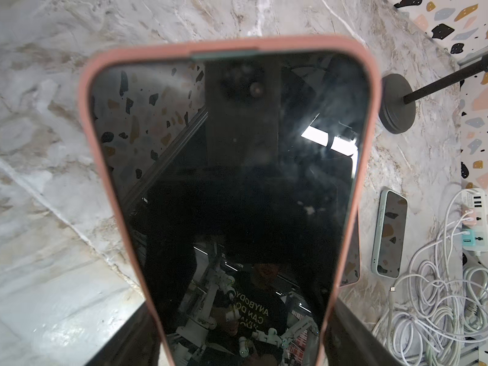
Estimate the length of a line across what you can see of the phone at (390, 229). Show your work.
Real size ~ 14.8 cm
Edges: (384, 276), (395, 192)
Size in the image = sqrt((395 - 384)**2 + (276 - 192)**2) = 85 px
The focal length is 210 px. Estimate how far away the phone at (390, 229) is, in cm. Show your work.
Distance from the camera = focal length * real size / size in the image = 210 * 14.8 / 85 = 36.6 cm
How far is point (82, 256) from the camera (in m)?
0.192
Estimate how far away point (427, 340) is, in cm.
42.2
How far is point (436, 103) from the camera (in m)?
0.506
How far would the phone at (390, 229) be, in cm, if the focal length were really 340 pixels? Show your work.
Distance from the camera = focal length * real size / size in the image = 340 * 14.8 / 85 = 59.2 cm
